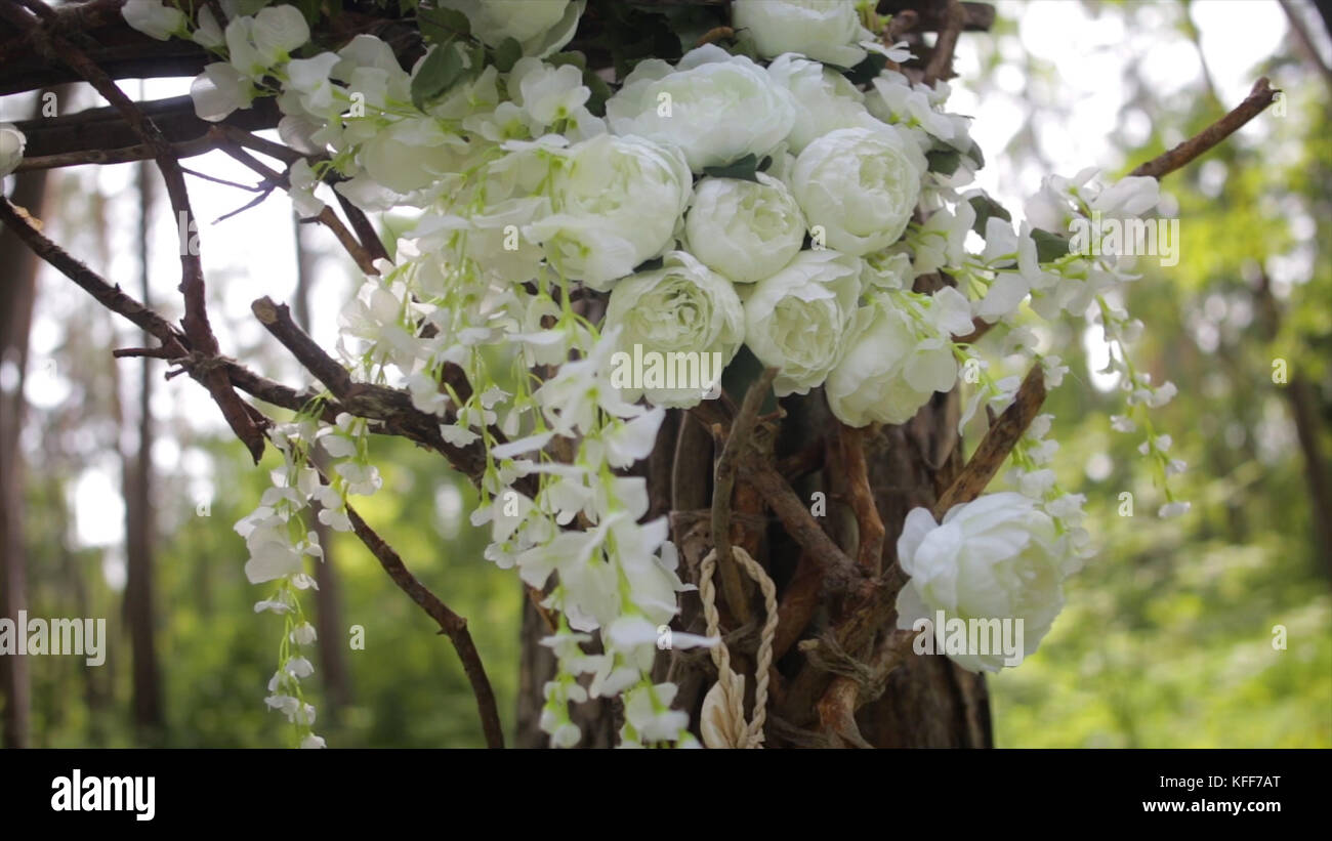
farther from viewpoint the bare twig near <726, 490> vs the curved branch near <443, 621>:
the curved branch
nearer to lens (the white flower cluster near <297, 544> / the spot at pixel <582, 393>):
the spot at pixel <582, 393>
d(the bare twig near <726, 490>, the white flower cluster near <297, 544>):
23 cm
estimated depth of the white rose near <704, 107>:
67 cm
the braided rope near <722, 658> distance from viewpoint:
71 cm
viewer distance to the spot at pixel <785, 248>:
66 cm
